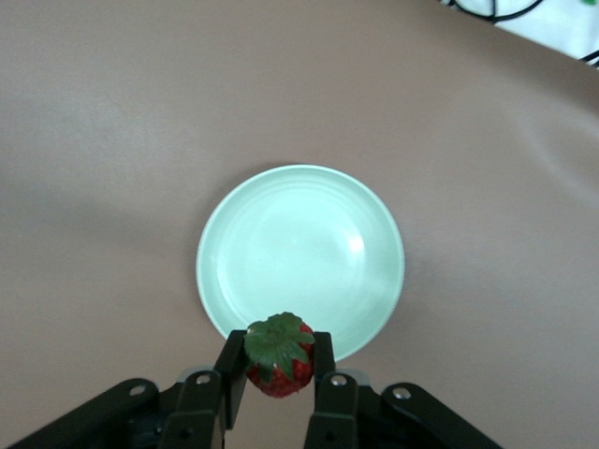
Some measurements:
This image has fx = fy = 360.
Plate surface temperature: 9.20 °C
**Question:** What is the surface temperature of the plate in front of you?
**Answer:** The plate's surface temperature is 9.20 °C.

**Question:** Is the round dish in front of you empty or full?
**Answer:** Empty

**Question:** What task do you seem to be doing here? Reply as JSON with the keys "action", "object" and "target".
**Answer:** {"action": "place", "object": "strawberry", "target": "plate"}

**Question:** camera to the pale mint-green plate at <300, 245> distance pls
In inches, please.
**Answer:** 14.5 inches

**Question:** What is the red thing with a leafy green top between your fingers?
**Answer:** It is a strawberry.

